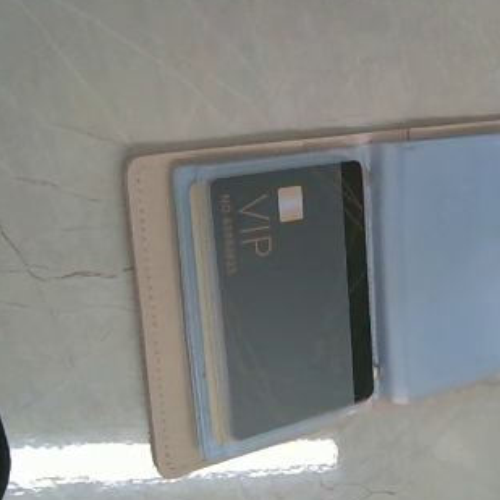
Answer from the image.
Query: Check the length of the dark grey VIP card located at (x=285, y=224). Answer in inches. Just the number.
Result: 3.4
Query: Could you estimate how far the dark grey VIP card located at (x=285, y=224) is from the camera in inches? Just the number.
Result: 8.0
